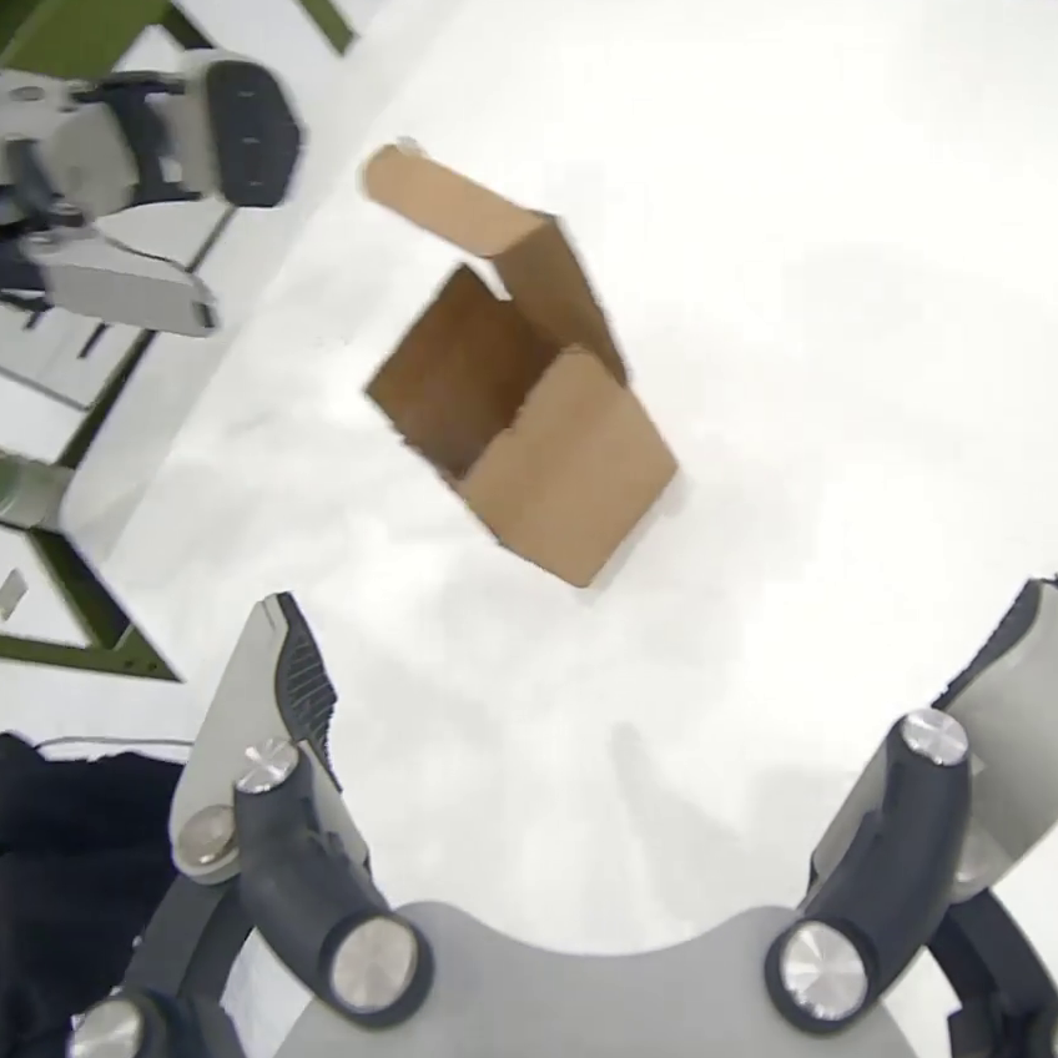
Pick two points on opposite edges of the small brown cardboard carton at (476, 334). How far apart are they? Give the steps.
True span ≈ 18.8 cm
Edges: (386, 147), (594, 577)
Span in pixels = √((594 − 386)² + (577 − 147)²) = 478 px
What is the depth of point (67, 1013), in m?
0.52
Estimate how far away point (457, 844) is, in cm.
29.8
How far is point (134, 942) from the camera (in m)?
0.58
